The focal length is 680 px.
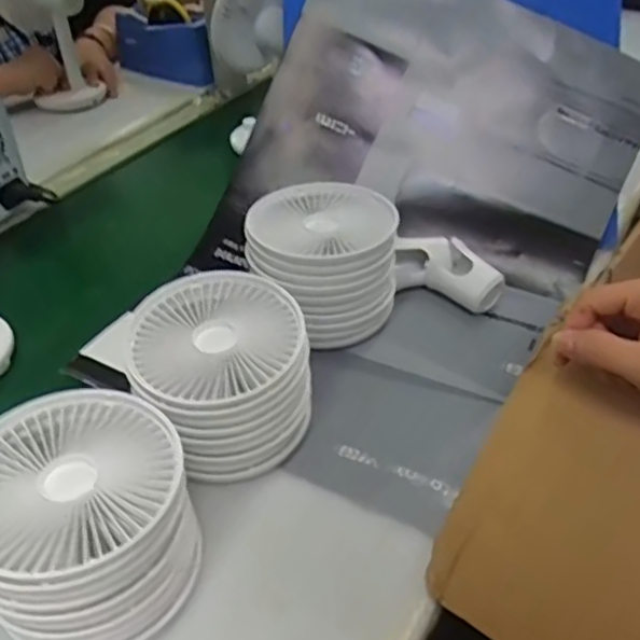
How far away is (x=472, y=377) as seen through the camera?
2.007ft

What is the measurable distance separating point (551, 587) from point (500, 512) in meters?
0.051

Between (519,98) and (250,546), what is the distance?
53.6 centimetres

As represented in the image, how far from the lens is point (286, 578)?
18.22 inches

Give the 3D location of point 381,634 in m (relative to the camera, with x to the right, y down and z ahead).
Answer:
(0.039, 0.199, 0.432)

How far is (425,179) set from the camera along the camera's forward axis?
72.9 cm

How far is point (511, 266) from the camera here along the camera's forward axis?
2.389ft

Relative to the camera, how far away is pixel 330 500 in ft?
1.662

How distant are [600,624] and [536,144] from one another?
49.6 cm

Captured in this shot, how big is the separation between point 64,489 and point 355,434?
0.238 m

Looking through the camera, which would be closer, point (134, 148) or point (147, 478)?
point (147, 478)

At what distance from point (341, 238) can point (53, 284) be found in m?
0.471

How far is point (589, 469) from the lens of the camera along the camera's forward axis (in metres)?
0.396

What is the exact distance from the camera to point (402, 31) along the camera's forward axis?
2.448 ft

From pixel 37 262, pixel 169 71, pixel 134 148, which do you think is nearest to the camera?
pixel 37 262

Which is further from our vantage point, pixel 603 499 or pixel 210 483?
pixel 210 483

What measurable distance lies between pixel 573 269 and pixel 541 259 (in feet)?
0.111

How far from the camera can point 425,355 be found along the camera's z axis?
63.2cm

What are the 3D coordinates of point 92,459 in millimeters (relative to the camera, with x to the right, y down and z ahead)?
(-141, 86, 423)

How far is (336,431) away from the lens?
1.837 ft

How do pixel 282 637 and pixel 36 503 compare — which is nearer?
pixel 36 503

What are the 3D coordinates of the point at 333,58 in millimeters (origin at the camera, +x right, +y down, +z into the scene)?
(15, -289, 756)

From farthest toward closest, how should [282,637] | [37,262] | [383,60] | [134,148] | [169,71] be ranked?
[169,71] → [134,148] → [37,262] → [383,60] → [282,637]
